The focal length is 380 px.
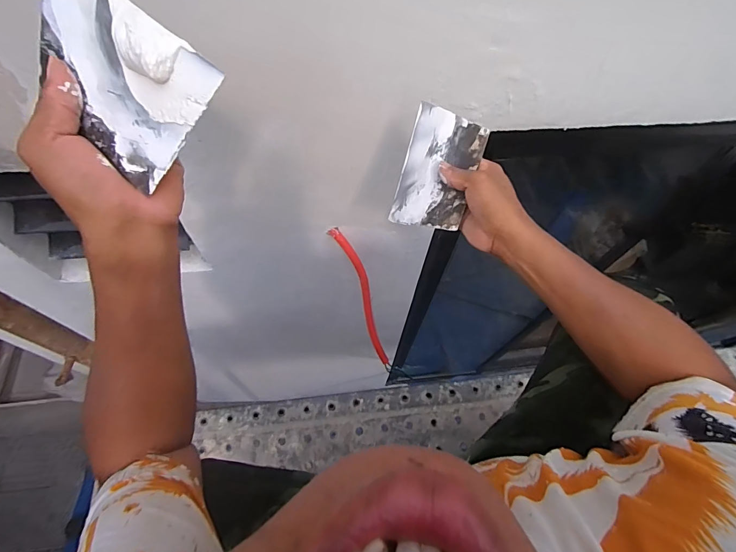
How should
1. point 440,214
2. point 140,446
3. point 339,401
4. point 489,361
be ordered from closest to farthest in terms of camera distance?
point 140,446, point 440,214, point 339,401, point 489,361

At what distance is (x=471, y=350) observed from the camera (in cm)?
263.2

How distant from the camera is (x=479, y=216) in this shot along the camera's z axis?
15.78 inches

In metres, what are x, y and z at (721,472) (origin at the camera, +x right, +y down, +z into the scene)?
(0.174, 0.097, 0.184)

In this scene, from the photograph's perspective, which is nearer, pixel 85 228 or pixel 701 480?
pixel 701 480

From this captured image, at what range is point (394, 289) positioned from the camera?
115.8 centimetres

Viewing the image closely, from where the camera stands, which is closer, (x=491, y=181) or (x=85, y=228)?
(x=85, y=228)

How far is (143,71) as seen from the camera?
21.7cm

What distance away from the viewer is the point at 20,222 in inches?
29.68

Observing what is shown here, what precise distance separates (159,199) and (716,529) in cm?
34.9

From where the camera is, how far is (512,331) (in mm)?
2472

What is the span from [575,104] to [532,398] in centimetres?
46.4

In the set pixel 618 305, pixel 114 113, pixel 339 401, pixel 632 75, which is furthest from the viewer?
pixel 339 401

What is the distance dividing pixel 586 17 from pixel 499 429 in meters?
0.566

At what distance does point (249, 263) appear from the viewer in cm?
94.6

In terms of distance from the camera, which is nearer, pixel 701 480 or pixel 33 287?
pixel 701 480

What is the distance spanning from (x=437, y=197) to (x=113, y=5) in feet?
1.109

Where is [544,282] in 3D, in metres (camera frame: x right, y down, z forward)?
(0.186, 0.007, 0.395)

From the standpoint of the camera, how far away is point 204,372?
1.320 metres

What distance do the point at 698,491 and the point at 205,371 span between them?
1.370 meters

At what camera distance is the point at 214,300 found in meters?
1.103

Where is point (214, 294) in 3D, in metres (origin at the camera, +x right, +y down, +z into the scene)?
(-0.438, 0.052, 1.081)

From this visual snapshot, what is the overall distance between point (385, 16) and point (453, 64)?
11.6cm
